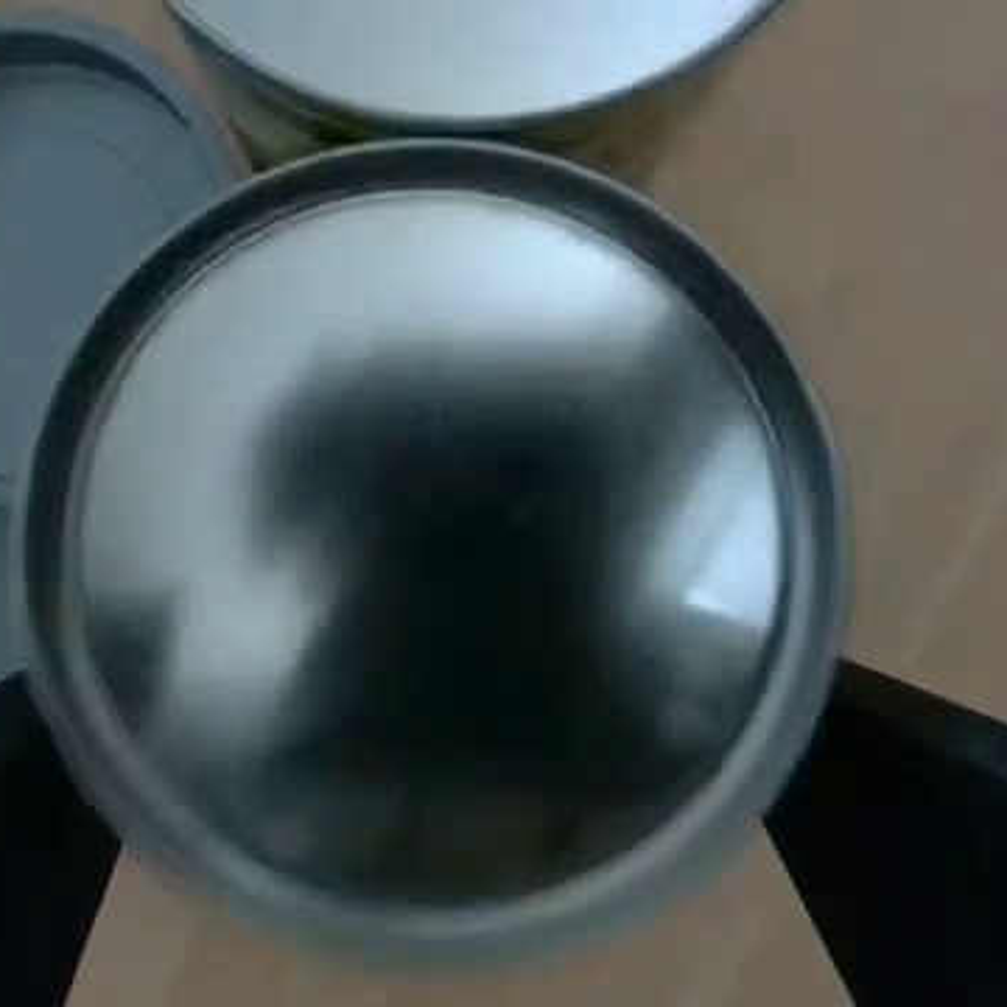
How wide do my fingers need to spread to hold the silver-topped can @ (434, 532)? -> About 6.9 centimeters
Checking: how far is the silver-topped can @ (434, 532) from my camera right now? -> About 7.6 centimeters
